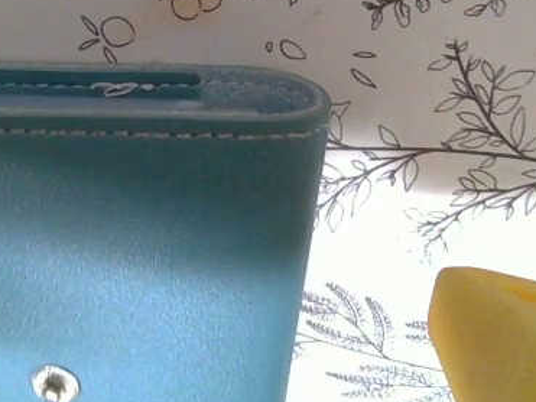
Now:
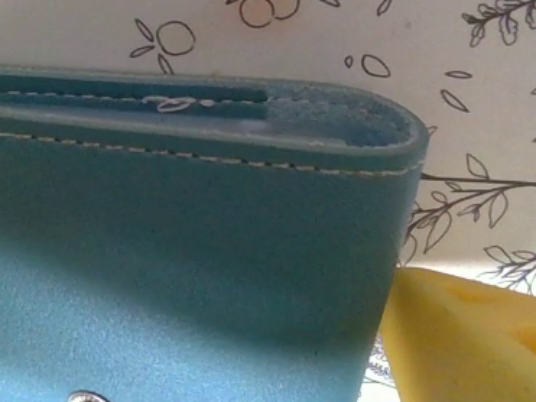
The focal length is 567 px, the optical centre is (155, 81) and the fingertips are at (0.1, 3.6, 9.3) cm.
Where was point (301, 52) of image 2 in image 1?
[227, 40]
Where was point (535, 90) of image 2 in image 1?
[430, 66]
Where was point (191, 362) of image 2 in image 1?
[142, 324]
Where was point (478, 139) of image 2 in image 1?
[387, 111]
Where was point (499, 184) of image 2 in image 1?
[409, 151]
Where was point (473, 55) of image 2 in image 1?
[375, 37]
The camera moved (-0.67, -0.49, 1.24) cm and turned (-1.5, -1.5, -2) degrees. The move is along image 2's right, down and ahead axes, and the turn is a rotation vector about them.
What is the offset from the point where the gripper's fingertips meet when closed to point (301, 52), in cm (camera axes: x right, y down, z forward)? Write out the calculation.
Match in image 1: (227, 40)
Lens distortion: small
Corrected for the turn = (227, 40) rotated by (1.5, 1.5, 2) degrees = (244, 28)
Shift in x = 244 − 301 = -57 px
Pixels from centre = 244 − 155 = 89 px
Depth = (focal length × move right − pixels from centre × move ahead) / shift = (567 × (-0.67) − 89 × 1.24) / (-57) = (-379.89 − 110.36) / (-57) = -490.25 / (-57) = 8.6 cm
Right of the camera = (x − centre x) × depth / focal length = (301 − 155) × 8.6 / 567 = 2.2 cm
Down from the camera = (y − centre y) × depth / focal length = (52 − 81) × 8.6 / 567 = -0.4 cm
From the fingertips = (right, down, depth) − fingertips = (2.2, -0.4, 8.6) − (0.1, 3.6, 9.3) = (2.1, -4.0, -0.7) cm
Between the fingers? no
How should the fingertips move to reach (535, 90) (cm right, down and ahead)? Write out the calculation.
Match in image 1: (430, 66)
Lens distortion: small
Corrected for the turn = (430, 66) rotated by (1.5, 1.5, 2) degrees = (449, 61)
Shift in x = 449 − 535 = -86 px
Pixels from centre = 449 − 155 = 294 px
Depth = (focal length × move right − pixels from centre × move ahead) / shift = (567 × (-0.67) − 294 × 1.24) / (-86) = (-379.89 − 364.56) / (-86) = -744.45 / (-86) = 8.7 cm
Right of the camera = (x − centre x) × depth / focal length = (535 − 155) × 8.7 / 567 = 5.8 cm
Down from the camera = (y − centre y) × depth / focal length = (90 − 81) × 8.7 / 567 = 0.1 cm
From the fingertips = (right, down, depth) − fingertips = (5.8, 0.1, 8.7) − (0.1, 3.6, 9.3) = (5.7, -3.5, -0.6) cm
Between the fingers? no
